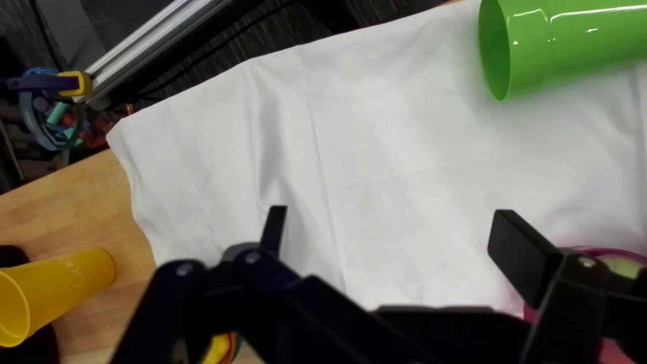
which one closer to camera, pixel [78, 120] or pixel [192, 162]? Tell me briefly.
Pixel [192, 162] is closer.

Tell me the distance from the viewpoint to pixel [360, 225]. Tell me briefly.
Approximately 40.9 cm.

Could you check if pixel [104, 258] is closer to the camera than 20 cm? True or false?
False.

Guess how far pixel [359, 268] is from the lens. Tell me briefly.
About 41.5 cm.

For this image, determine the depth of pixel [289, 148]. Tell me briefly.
42.0 cm, roughly.

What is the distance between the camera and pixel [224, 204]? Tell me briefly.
44.8 cm, roughly.

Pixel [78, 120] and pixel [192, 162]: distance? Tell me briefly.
They're about 132.2 cm apart.

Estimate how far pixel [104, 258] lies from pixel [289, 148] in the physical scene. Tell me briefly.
Best guess: 30.5 cm.

